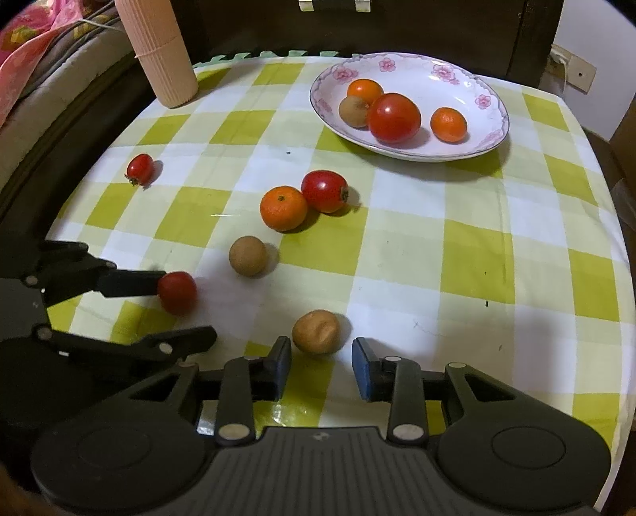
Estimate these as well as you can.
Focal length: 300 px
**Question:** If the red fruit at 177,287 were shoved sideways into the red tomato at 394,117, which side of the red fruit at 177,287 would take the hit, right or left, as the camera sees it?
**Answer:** right

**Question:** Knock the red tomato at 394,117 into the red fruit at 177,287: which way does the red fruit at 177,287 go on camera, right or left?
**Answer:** left

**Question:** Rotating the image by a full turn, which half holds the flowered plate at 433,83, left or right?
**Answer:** right

